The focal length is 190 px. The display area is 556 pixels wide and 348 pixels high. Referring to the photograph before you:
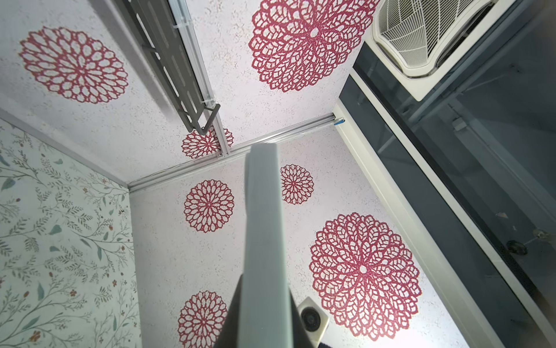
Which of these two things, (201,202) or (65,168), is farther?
(201,202)

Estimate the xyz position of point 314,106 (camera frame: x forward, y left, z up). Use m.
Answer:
(0.830, -0.223, 0.262)

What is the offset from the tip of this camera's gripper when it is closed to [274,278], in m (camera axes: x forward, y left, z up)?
(-0.035, -0.005, 0.021)

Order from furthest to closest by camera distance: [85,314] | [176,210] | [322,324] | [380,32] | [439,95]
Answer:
1. [380,32]
2. [439,95]
3. [176,210]
4. [85,314]
5. [322,324]

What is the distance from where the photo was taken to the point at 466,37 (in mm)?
1259

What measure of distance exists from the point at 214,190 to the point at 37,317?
54.8 centimetres

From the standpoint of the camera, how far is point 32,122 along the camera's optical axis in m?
0.468

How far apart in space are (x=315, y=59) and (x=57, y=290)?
83.6 cm

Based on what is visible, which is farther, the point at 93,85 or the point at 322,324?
the point at 93,85

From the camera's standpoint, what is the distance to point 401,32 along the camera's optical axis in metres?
1.595

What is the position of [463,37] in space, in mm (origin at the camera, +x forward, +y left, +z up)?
(1290, -1339, 830)

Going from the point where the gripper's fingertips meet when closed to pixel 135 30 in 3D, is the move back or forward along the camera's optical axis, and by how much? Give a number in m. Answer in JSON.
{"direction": "forward", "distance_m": 0.223}

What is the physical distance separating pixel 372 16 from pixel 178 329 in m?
1.079

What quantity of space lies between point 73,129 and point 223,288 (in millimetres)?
642

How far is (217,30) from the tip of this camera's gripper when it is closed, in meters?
0.515

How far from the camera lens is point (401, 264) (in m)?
0.702

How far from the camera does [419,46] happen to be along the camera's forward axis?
1508mm

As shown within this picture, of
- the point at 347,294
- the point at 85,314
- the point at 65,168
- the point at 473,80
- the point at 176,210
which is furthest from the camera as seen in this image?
the point at 473,80

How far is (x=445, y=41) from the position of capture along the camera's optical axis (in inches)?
52.88

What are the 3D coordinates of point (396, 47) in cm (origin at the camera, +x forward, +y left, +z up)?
(167.8, -116.6, 100.8)

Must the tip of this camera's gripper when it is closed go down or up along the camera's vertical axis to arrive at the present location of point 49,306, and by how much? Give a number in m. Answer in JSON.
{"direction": "down", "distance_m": 0.189}

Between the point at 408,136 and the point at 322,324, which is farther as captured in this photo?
the point at 408,136

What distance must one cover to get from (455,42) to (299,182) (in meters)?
1.540

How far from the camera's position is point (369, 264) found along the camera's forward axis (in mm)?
704

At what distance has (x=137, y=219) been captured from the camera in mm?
785

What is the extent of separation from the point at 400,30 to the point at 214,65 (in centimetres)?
185.2

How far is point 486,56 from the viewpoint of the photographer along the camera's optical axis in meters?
1.314
